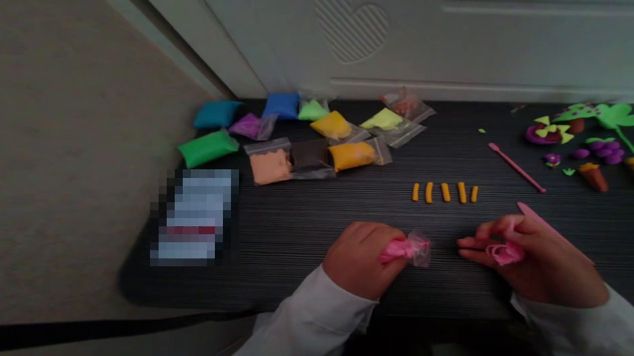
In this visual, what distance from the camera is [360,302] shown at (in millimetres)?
157

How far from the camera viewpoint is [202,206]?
322mm

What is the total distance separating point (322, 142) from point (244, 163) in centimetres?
11.0

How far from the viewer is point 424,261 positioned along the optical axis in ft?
0.541

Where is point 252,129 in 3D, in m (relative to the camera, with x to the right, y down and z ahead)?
(-0.080, -0.085, 0.330)

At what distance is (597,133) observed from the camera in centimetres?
21.6

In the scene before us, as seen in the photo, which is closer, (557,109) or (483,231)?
(483,231)

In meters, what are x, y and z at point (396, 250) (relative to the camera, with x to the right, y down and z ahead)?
(0.069, 0.086, 0.172)

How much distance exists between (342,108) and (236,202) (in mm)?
288

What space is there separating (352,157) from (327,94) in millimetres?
163

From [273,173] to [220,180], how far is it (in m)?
0.077

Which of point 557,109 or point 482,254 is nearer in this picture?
point 482,254

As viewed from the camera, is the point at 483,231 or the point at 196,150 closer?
the point at 483,231

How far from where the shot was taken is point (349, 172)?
281 millimetres

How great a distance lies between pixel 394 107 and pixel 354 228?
233 millimetres

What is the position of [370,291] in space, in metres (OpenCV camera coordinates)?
(0.042, 0.126, 0.163)

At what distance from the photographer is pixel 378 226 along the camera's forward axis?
0.623 ft

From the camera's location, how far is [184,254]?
0.276 m

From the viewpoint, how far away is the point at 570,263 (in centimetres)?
10.1

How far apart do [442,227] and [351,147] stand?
0.171m

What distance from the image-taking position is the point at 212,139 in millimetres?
332
